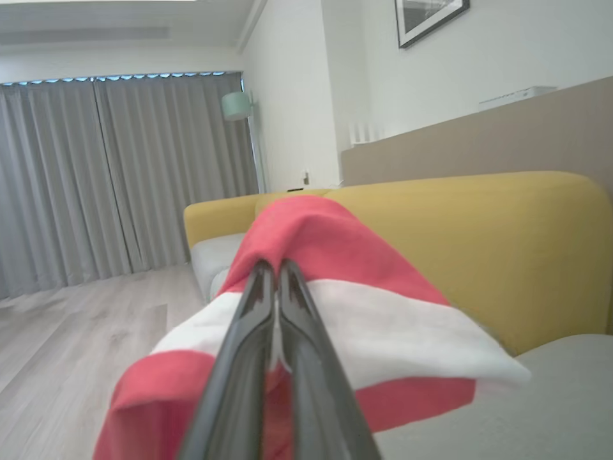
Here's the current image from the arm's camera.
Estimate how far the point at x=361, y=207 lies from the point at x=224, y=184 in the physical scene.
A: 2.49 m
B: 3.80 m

A

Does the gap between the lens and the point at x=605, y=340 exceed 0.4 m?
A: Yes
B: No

A

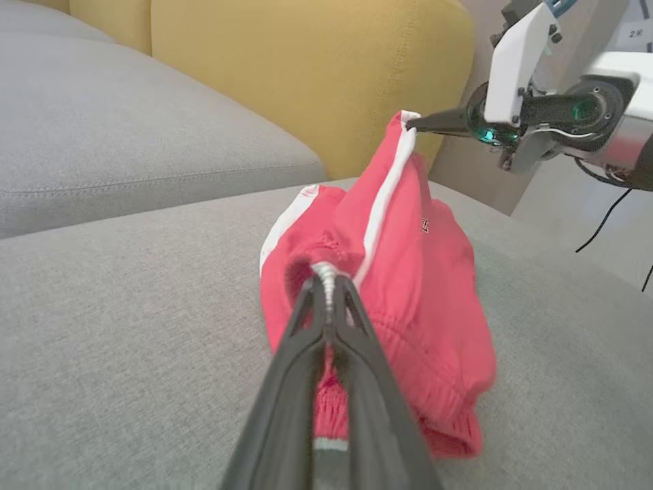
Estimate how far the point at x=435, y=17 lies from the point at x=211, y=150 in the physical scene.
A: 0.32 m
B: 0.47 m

B

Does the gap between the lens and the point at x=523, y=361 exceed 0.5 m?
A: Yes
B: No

B

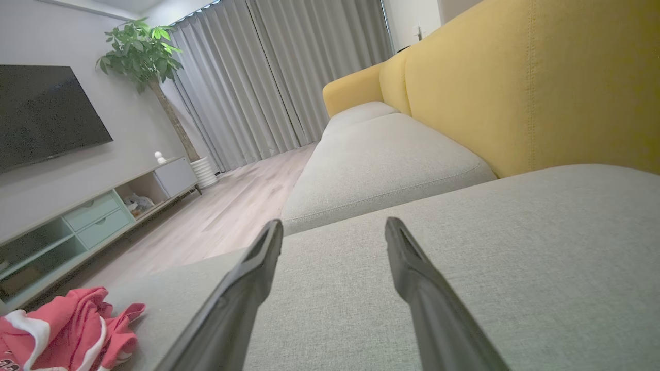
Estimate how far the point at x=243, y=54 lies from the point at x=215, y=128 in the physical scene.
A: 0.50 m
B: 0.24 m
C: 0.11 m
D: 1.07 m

D

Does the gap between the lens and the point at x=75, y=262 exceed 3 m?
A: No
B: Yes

A

